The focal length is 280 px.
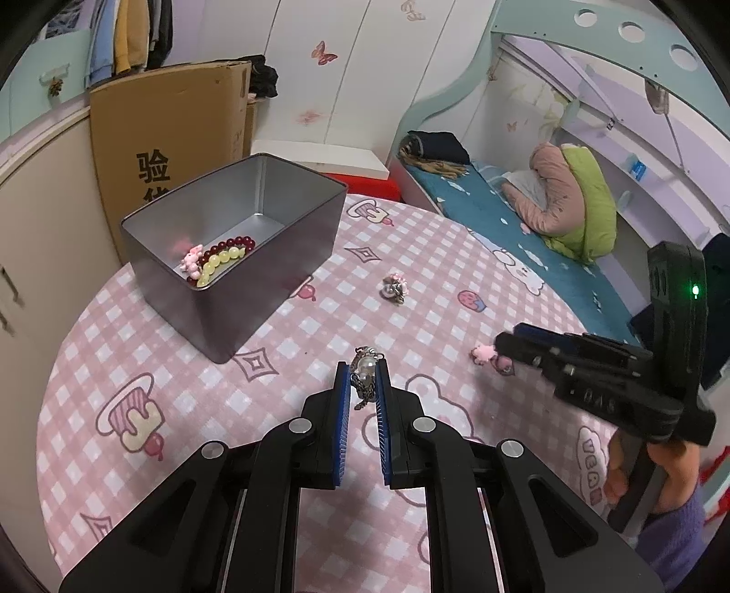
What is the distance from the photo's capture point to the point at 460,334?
0.23m

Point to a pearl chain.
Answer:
(364,365)

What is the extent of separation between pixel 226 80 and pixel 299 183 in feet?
1.83

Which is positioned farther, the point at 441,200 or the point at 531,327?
the point at 441,200

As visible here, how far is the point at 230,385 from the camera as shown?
152 mm

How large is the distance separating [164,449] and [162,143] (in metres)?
0.77

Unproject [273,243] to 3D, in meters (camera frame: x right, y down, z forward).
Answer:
(-0.047, -0.033, 0.145)

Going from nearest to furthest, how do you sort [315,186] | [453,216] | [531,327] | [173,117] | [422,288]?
1. [531,327]
2. [315,186]
3. [422,288]
4. [173,117]
5. [453,216]

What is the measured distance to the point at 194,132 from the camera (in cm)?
53.0

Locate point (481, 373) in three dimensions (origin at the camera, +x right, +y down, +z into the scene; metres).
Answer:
(0.096, 0.055, 0.206)

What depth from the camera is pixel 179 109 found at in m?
0.46

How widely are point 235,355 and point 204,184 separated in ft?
0.42

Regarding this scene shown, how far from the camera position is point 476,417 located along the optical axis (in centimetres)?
17.9

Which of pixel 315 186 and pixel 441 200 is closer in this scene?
pixel 315 186

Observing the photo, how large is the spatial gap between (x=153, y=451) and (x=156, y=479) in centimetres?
1.7

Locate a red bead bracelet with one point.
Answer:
[231,243]

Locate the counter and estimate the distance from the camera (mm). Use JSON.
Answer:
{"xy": [137, 319], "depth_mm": 156}

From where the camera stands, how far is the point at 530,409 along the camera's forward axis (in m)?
0.19

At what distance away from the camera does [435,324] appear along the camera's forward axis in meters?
0.23

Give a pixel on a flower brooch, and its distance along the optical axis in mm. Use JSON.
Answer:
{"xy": [395, 288], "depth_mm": 228}

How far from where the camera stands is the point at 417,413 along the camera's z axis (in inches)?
3.33

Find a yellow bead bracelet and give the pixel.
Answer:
[219, 262]

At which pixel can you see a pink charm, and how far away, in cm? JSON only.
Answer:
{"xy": [193, 261], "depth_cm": 19.3}
